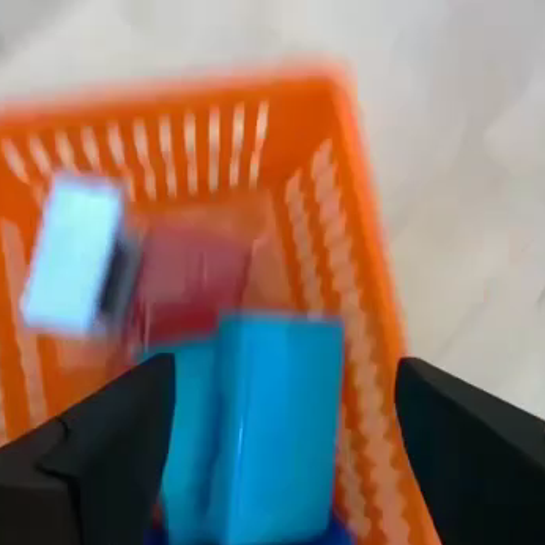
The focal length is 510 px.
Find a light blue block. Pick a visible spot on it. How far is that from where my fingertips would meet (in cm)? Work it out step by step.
Where the fingertips would meet: at (283, 377), depth ≈ 11.0 cm
Light blue block: at (279, 370), depth ≈ 13.6 cm
Ahead = object depth − fingertip depth = 13.6 − 11.0 = 2.6 cm
Right of the fingertips ≈ 0.1 cm
Down from the fingertips ≈ 0.3 cm
Straight-line distance = √(ahead² + right² + down²) = √(2.6² + 0.1² + 0.3²) = 2.6 cm
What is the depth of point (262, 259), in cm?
18.1
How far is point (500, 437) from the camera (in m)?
0.070
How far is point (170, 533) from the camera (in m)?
0.138
